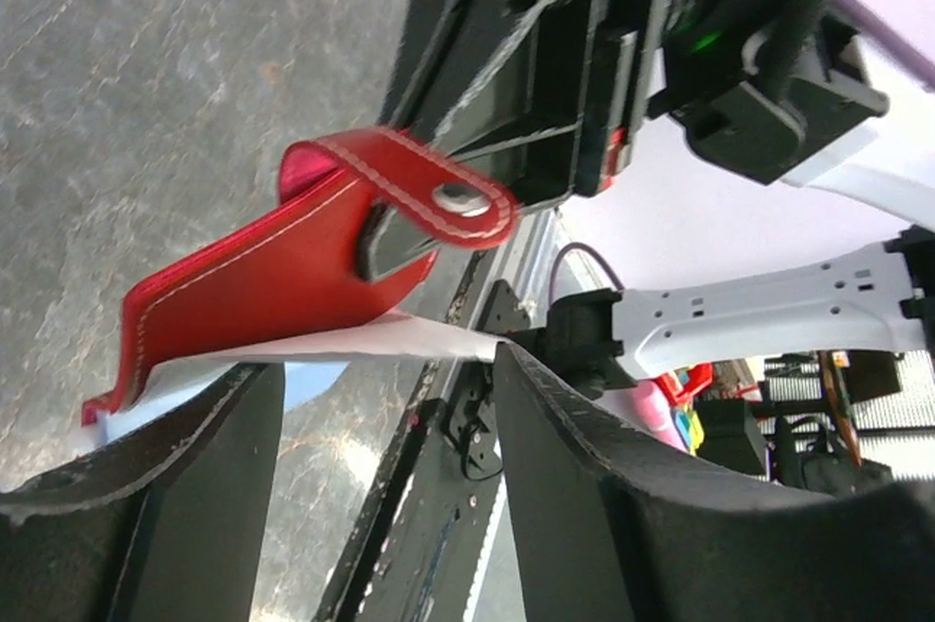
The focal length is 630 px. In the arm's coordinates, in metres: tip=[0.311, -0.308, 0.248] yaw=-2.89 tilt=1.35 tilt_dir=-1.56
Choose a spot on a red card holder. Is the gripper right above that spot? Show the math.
Red card holder: pixel (269, 285)
Spot straight below the gripper: (355, 362)
Gap right in the image ~ -0.029 m
Gap up in the image ~ 0.012 m
Image right, in the arm's axes = (cos(yaw), sin(yaw)) = (cos(-2.89), sin(-2.89)) = (-0.969, -0.249)
Image up, in the arm's axes = (-sin(yaw), cos(yaw)) = (0.249, -0.969)
Move = gap right * image right + gap up * image up = -0.029 * (-0.969, -0.249) + 0.012 * (0.249, -0.969) = (0.031, -0.004) m
Goal = tip + move = (0.311, -0.308) + (0.031, -0.004) = (0.342, -0.312) m
Distance to move = sqrt(0.031**2 + (-0.004)**2) = 0.031 m
Lined up (within 0.02 m)? 0.031 >= 0.02, so no
